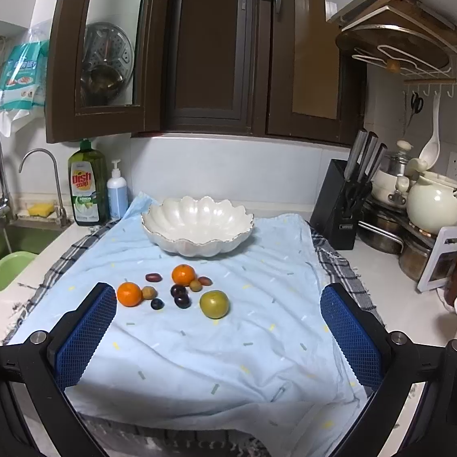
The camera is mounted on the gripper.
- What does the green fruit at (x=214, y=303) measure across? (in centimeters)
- I'd put it at 4.9 cm.
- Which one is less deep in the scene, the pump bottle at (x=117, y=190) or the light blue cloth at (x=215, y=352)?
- It's the light blue cloth.
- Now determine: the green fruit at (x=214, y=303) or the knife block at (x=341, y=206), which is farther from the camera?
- The knife block, it's more distant.
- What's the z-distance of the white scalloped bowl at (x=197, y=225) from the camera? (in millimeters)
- The depth is 702 mm.
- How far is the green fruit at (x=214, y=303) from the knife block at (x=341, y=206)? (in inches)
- I get 16.3 in.
